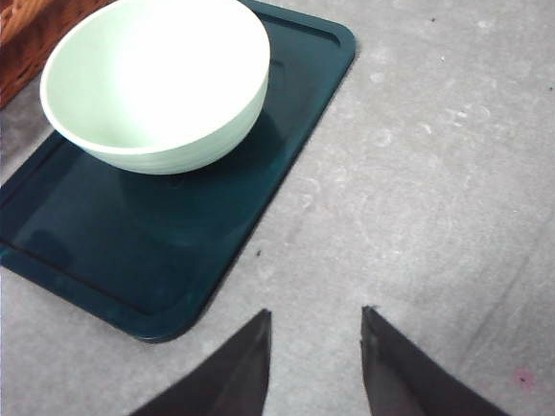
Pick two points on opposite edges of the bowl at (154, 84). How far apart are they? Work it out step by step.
True size ≈ 12.3 cm
Edges: (41, 81), (266, 81)
Size in pixels = 266 - 41 = 225 px
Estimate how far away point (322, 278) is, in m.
0.253
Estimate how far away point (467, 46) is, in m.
0.337
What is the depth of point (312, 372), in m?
0.229
